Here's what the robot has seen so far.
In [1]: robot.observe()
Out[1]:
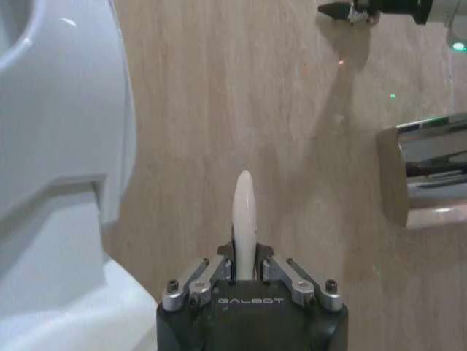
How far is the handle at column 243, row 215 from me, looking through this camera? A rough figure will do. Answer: 19 cm.
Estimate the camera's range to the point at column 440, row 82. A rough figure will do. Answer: 45 cm.
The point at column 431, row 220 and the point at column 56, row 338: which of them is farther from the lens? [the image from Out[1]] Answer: The point at column 431, row 220.
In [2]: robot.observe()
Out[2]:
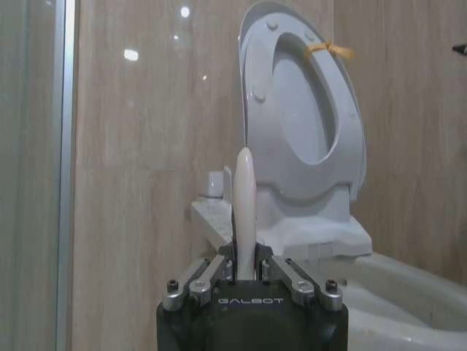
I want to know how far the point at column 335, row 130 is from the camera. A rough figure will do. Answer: 63 cm.
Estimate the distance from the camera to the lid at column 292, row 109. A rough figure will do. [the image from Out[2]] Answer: 67 cm.
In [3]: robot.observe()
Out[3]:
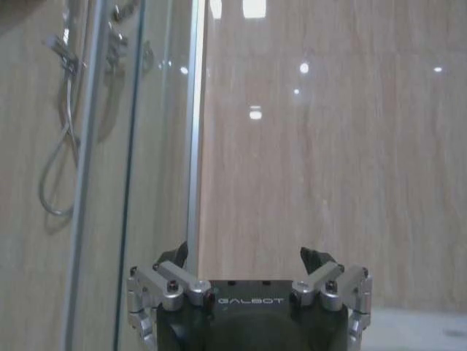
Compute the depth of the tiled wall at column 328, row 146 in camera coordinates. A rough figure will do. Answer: 63 cm.
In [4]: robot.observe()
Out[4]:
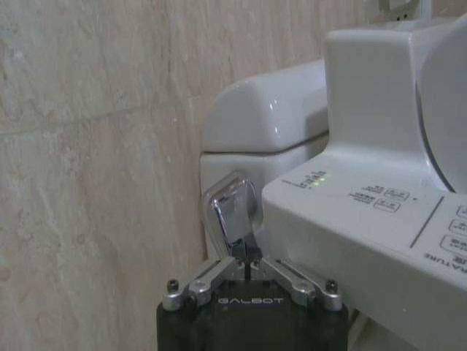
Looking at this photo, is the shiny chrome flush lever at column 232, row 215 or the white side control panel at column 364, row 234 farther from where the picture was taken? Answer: The shiny chrome flush lever.
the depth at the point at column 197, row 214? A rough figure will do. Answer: 41 cm.
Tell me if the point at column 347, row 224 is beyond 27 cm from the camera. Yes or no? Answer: No.
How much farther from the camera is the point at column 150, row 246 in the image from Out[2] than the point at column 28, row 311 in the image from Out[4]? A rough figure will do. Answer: 49 cm.
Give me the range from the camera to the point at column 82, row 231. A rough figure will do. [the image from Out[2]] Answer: 69 cm.
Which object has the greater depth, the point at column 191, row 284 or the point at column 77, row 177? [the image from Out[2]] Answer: The point at column 77, row 177.
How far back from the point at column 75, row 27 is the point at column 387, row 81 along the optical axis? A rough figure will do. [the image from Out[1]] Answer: 28 cm.
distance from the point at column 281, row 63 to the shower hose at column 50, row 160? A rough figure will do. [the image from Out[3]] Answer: 82 cm.
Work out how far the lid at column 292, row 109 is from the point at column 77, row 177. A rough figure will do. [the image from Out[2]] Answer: 64 cm.
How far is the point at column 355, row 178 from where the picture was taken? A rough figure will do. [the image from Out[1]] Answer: 48 cm.
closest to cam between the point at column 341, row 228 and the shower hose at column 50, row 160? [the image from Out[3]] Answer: The point at column 341, row 228.
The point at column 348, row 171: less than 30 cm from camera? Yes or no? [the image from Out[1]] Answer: No.
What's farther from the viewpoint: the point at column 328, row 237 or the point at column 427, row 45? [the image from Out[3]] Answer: The point at column 427, row 45.
